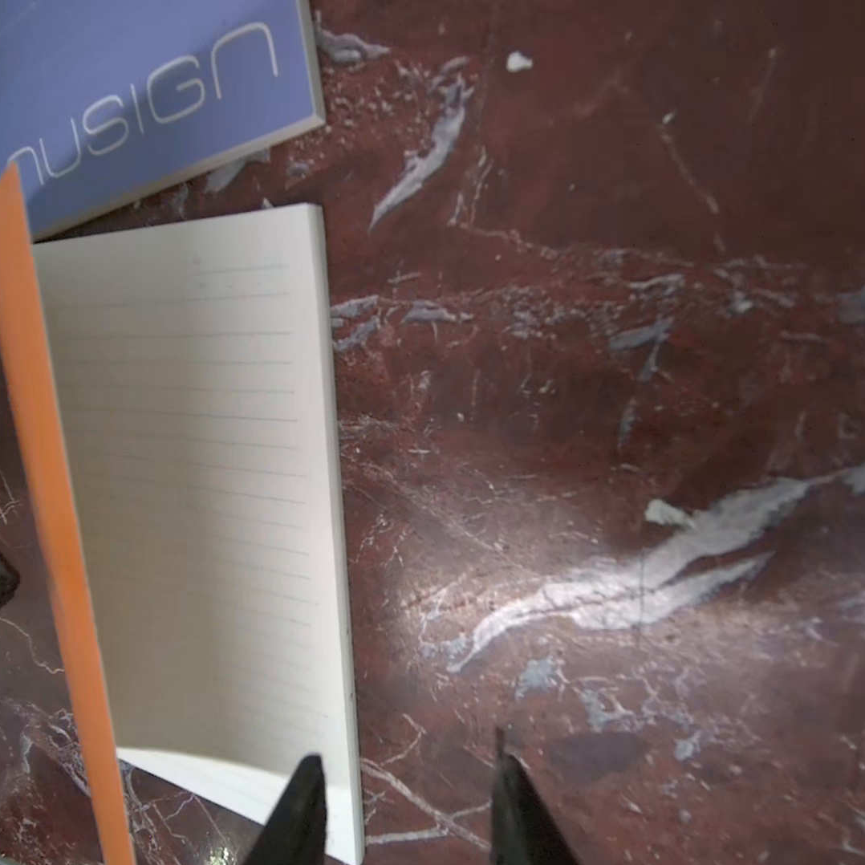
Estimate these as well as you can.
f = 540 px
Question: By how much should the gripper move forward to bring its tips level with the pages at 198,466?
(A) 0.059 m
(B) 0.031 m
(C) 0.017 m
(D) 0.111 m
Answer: D

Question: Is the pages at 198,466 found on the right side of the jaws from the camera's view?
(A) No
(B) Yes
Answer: A

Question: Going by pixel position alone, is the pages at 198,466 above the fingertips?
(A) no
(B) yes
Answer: B

